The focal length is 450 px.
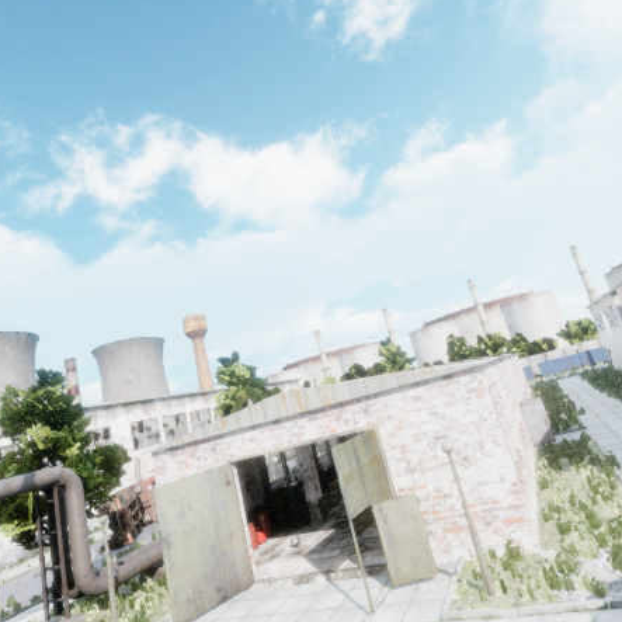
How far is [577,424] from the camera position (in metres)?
27.0

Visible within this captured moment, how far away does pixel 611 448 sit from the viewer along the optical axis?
1970 centimetres

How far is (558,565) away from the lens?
1043cm

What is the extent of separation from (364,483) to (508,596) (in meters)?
4.11

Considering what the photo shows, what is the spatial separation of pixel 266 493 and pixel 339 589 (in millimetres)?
10108

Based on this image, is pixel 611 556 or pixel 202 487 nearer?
pixel 611 556

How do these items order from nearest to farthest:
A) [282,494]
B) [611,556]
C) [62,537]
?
[611,556], [62,537], [282,494]

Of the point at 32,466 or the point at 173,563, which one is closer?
the point at 173,563

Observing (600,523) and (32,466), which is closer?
(600,523)

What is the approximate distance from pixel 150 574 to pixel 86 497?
4.21 metres

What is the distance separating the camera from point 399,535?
12.3 meters

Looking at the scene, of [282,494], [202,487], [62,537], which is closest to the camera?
[202,487]

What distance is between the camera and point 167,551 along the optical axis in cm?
1401

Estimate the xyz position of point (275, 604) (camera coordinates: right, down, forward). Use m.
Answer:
(-0.97, 8.46, 13.52)

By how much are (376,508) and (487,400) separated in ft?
14.0

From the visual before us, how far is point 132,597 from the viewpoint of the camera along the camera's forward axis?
712 inches

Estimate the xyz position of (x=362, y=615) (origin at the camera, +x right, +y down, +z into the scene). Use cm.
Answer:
(130, 742, 1133)

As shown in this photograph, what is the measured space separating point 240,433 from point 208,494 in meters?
2.16

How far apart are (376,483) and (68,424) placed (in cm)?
1330

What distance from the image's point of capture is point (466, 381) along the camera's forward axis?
12952 mm

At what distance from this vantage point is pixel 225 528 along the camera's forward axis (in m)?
15.4

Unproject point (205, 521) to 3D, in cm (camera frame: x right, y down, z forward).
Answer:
(-334, 676, 1503)

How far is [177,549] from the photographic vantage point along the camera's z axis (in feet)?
46.6
